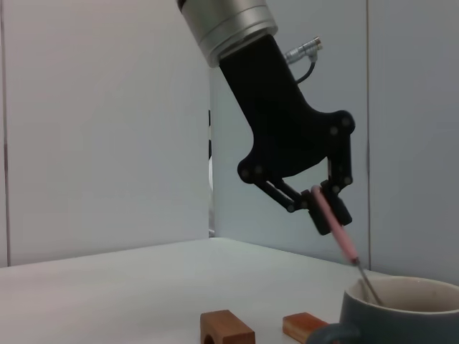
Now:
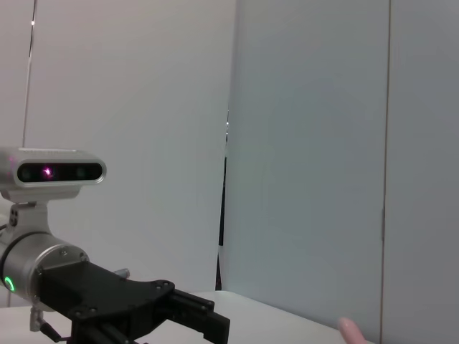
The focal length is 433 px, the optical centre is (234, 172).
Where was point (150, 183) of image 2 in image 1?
[137, 139]
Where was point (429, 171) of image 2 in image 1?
[410, 103]
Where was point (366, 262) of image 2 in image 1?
[353, 196]
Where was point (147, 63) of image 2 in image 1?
[121, 15]
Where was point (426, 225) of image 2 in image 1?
[409, 155]
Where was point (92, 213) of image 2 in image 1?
[81, 171]
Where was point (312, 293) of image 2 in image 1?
[303, 230]
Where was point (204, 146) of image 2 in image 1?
[187, 98]
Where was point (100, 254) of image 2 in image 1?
[94, 211]
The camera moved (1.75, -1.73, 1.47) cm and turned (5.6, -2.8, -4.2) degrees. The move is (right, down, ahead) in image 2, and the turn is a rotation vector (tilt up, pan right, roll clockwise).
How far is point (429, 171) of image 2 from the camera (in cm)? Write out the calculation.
Same point in image 1: (410, 103)
Lens distortion: small
Corrected for the turn = (410, 103) rotated by (-5.6, 2.8, 4.2) degrees = (437, 159)
Parallax in y = 159 − 171 = -12 px
Pixels from centre = 159 − 172 = -13 px
Depth = (focal length × move down − pixels from centre × move ahead) / parallax = (433 × (-1.73) − (-13) × 1.47) / (-12) = (-749.09 − (-19.11)) / (-12) = -729.98 / (-12) = 60.8 cm
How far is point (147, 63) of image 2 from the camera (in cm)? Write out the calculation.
Same point in image 1: (121, 15)
Lens distortion: small
Corrected for the turn = (121, 15) rotated by (-5.6, 2.8, 4.2) degrees = (156, 56)
Parallax in x = 156 − 147 = 9 px, too small to triangulate
Depth ≈ 89.3 cm
